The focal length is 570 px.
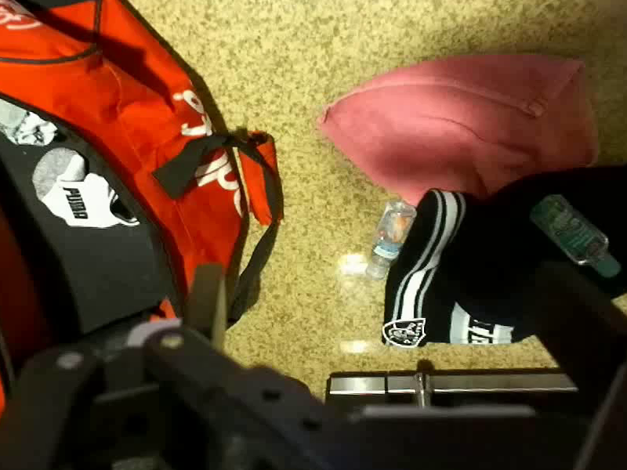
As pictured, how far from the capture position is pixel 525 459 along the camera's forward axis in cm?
9.0

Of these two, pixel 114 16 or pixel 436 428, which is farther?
pixel 114 16

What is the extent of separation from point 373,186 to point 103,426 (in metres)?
0.570

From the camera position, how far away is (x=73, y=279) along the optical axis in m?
0.752

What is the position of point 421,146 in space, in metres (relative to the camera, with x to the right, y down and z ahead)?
(0.114, -0.094, 0.620)

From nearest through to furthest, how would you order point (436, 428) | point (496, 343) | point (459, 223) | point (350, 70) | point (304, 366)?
point (436, 428), point (350, 70), point (459, 223), point (496, 343), point (304, 366)

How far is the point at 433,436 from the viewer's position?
0.307 feet

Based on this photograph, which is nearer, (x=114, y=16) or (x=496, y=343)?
(x=114, y=16)

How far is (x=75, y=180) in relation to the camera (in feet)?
2.111

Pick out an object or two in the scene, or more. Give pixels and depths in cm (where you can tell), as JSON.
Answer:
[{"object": "clear bottle", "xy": [391, 239]}, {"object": "black knit hat", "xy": [515, 255], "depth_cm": 63.5}, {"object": "green-tinted bottle", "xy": [574, 233], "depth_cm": 61.0}, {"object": "pink hat", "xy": [468, 121], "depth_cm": 59.7}]

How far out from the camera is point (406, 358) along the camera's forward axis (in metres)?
0.778

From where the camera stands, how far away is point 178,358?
10.8cm

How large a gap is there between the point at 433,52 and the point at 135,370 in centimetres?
53.7

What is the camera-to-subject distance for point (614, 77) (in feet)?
1.896

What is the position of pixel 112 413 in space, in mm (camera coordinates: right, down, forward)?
(-38, 34, 108)

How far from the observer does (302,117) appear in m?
0.627

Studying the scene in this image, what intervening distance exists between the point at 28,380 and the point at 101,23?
52.4 centimetres

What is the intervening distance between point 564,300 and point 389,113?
0.474 meters
